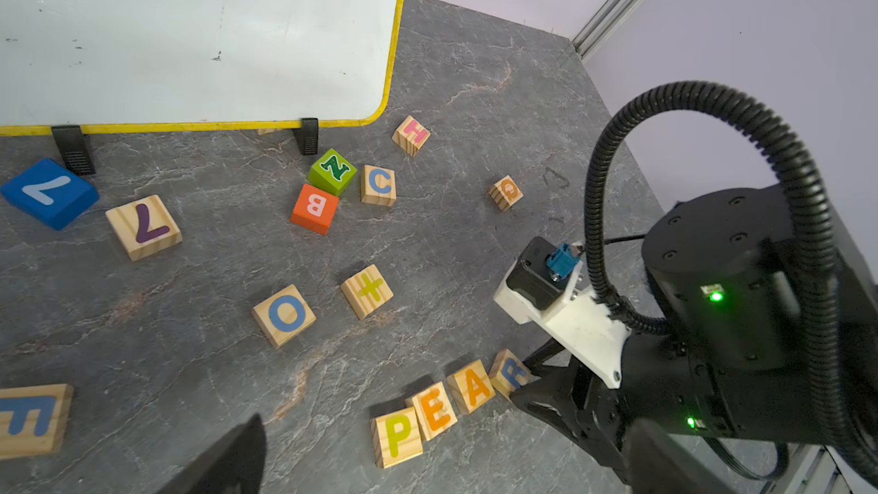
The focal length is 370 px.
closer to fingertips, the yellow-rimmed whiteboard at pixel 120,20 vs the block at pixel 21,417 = The block.
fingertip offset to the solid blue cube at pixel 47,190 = Left: 23.4 cm / up: 1.0 cm / forward: 14.9 cm.
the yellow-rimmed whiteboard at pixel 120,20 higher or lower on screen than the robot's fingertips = Higher.
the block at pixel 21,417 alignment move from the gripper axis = Left: 20.4 cm / down: 6.9 cm.
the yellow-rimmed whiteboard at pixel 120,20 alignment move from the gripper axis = Left: 18.9 cm / up: 9.5 cm.
